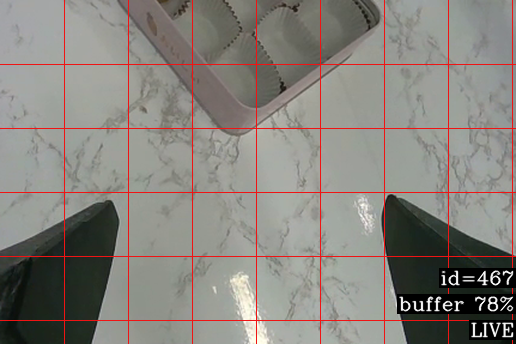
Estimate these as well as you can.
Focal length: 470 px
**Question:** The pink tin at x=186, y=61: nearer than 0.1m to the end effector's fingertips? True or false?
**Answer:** false

